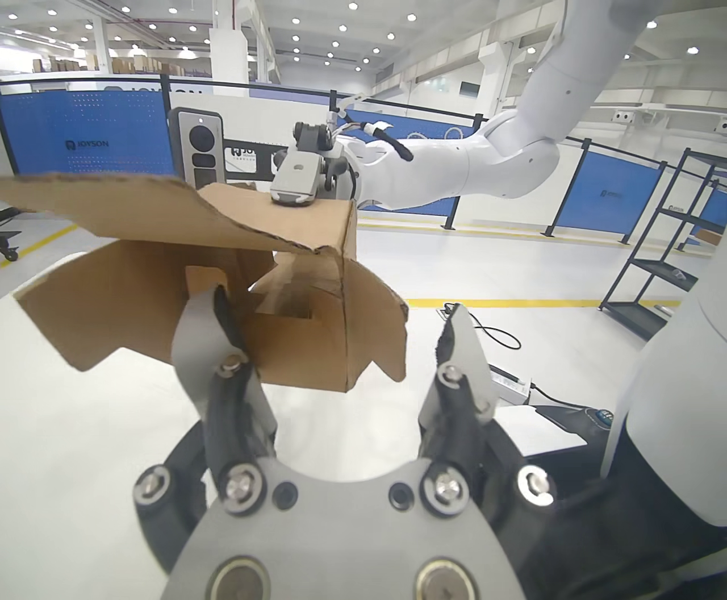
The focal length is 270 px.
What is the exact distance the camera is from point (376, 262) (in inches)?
87.21

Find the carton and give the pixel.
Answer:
(141, 283)

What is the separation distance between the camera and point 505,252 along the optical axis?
274.1cm

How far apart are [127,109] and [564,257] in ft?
14.333

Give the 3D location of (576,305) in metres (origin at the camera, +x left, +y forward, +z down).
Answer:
(-1.662, 1.896, 0.003)

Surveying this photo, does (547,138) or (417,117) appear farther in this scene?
(417,117)

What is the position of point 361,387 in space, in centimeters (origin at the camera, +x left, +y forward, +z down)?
(-1.7, 33.3, 10.1)

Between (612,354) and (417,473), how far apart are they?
204.1cm

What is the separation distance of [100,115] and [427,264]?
10.181 ft

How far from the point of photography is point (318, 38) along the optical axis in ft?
17.481

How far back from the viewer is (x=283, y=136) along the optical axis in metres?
2.458

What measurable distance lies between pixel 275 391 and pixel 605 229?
4808 mm

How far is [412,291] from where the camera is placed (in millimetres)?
1847

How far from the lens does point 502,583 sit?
43mm

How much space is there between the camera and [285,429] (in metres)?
0.271

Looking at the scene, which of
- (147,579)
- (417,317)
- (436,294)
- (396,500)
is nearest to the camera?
(396,500)

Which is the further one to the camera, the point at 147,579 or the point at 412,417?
the point at 412,417

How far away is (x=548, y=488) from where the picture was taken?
2.42 inches
